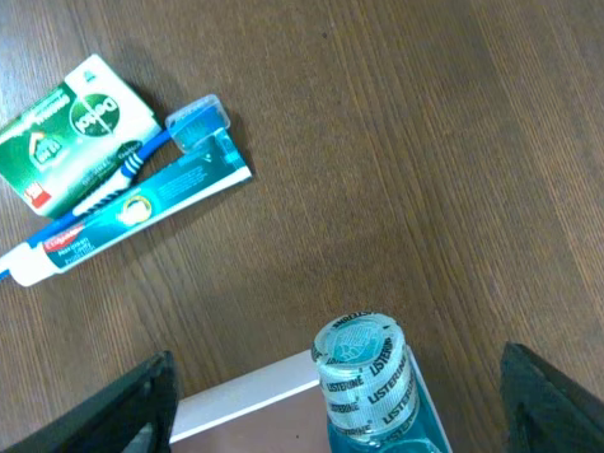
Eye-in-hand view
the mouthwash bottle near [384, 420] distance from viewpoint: 13 centimetres
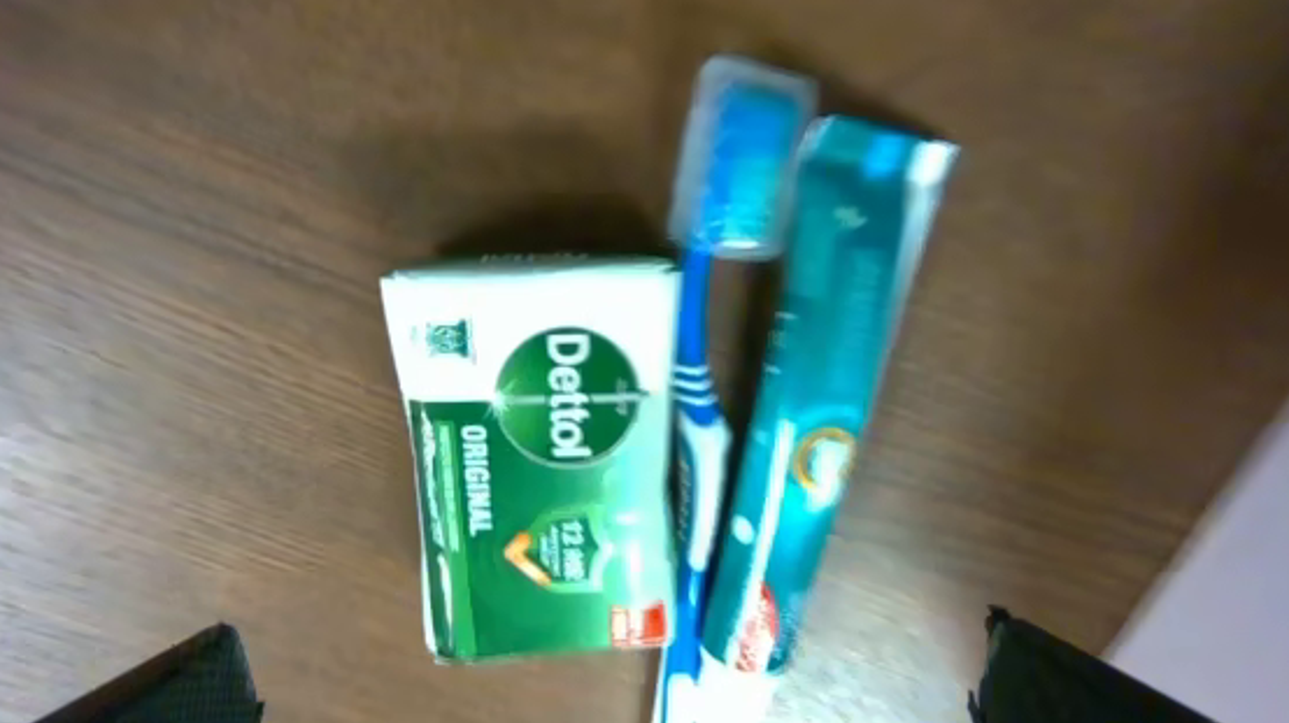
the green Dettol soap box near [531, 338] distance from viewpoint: 15 centimetres
